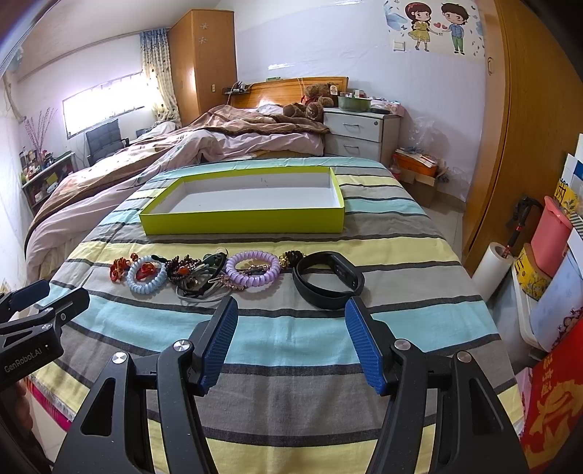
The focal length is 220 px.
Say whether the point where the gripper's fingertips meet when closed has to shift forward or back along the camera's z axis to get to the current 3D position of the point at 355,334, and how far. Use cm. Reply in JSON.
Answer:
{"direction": "back", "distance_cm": 3.2}

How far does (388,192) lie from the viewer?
0.35 meters

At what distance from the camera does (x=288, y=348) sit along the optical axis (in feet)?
0.49

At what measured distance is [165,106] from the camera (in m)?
2.15

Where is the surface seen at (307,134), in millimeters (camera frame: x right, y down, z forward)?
(105, -651, 1215)

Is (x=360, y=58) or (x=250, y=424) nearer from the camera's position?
(x=250, y=424)

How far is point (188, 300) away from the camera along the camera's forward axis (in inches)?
7.46

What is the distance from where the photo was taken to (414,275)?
0.660 ft

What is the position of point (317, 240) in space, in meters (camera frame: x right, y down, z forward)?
(0.031, -0.005, 0.256)

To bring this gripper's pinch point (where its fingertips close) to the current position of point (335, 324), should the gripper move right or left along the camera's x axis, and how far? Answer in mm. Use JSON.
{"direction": "right", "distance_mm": 35}

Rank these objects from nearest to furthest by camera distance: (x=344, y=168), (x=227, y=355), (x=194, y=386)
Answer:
(x=194, y=386) < (x=227, y=355) < (x=344, y=168)

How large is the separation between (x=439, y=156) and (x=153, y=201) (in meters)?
1.69

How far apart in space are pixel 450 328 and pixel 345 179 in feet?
1.03

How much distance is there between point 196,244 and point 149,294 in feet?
0.29

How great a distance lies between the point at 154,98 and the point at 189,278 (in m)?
3.15

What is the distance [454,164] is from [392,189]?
4.540ft

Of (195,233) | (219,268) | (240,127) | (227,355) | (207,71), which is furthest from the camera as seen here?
(207,71)

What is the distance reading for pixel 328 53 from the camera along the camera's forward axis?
136.3 cm

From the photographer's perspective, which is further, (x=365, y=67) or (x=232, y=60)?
(x=232, y=60)

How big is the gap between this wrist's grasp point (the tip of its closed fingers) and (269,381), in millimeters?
57

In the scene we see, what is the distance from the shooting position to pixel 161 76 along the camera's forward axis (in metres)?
1.90

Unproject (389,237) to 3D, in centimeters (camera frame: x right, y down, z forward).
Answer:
(12.0, -0.9, 25.3)

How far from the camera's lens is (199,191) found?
0.39m

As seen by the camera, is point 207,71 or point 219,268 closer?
point 219,268

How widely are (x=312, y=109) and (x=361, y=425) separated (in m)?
1.49

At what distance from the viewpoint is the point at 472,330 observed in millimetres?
139

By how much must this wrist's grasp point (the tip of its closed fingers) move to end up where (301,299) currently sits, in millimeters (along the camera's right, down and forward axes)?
(9, 11, 60)
